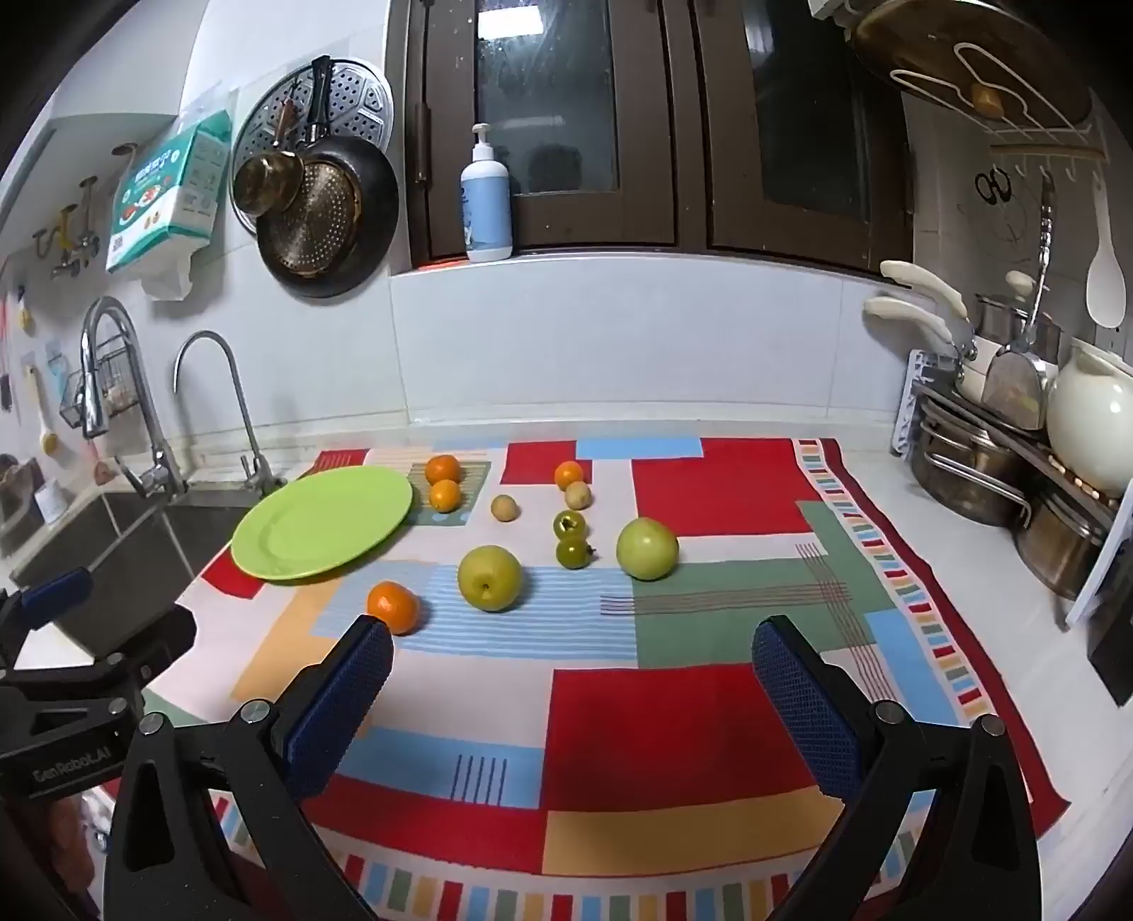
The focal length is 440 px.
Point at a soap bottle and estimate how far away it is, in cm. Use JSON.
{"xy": [486, 183], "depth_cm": 42.3}
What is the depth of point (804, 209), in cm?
45.8
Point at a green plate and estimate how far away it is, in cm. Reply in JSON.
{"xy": [324, 519], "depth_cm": 43.0}
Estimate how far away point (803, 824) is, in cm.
15.6
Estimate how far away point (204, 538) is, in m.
0.444
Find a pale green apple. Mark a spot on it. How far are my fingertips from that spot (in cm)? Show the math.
Where the fingertips would meet: pixel (576, 607), depth ~ 12.9 cm
Pale green apple: pixel (489, 577), depth ~ 30.3 cm
Ahead = object depth - fingertip depth = 30.3 - 12.9 = 17.4 cm
Right of the fingertips ~ -6.0 cm
Down from the fingertips ~ 2.7 cm
Total distance = sqrt(ahead**2 + right**2 + down**2) = sqrt(17.4**2 + (-6.0)**2 + 2.7**2) = 18.6 cm
